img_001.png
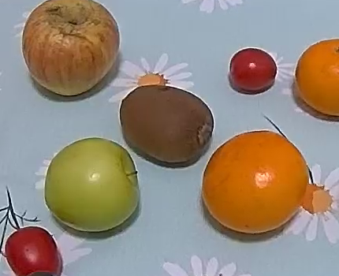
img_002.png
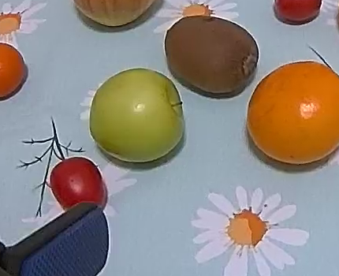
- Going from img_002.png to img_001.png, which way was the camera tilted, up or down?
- up
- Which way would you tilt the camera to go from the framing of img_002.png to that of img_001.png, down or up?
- up
